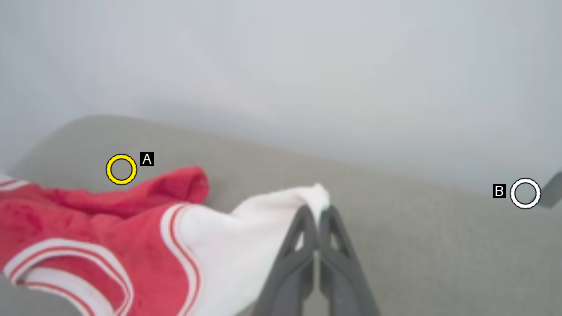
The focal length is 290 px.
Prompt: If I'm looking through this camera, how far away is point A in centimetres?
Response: 46.5 cm

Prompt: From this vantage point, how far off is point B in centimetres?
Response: 51.7 cm

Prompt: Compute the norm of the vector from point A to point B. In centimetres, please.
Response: 73.7 cm

